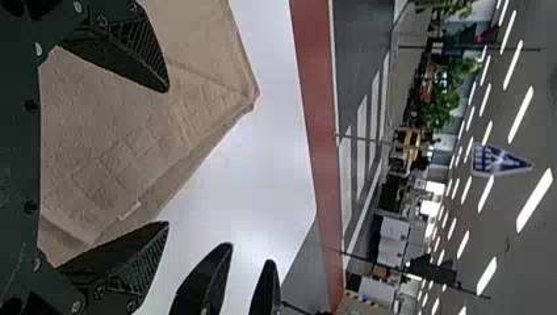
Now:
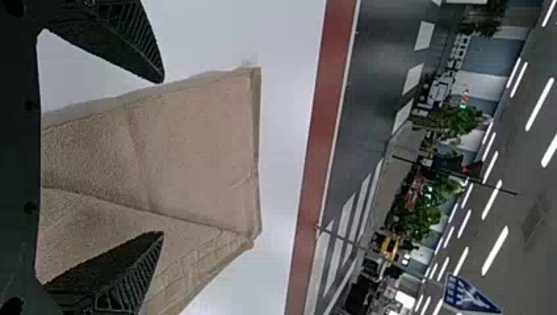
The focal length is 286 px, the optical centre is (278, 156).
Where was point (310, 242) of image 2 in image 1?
[332, 151]
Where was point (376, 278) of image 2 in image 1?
[404, 174]
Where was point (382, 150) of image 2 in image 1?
[387, 43]
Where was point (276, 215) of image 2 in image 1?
[272, 76]
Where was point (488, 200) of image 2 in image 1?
[508, 66]
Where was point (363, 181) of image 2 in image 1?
[372, 81]
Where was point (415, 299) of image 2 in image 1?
[445, 185]
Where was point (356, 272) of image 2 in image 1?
[384, 172]
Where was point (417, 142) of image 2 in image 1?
[423, 26]
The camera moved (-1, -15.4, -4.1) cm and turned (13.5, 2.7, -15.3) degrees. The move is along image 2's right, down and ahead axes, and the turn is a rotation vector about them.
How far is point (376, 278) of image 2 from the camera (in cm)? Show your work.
In image 1: (404, 174)
Lens distortion: small
Without the rotation = (404, 174) rotated by (-13.5, -2.7, 15.3) degrees = (376, 275)
Disparity in y = 275 - 278 = -3 px, too small to triangulate
Depth by eye ≈ 781.2 cm
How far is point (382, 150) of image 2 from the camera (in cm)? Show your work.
In image 1: (387, 43)
Lens distortion: small
Without the rotation = (387, 43) rotated by (-13.5, -2.7, 15.3) degrees = (382, 144)
Disparity in y = 144 - 150 = -6 px, too small to triangulate
Depth by eye ≈ 610.5 cm
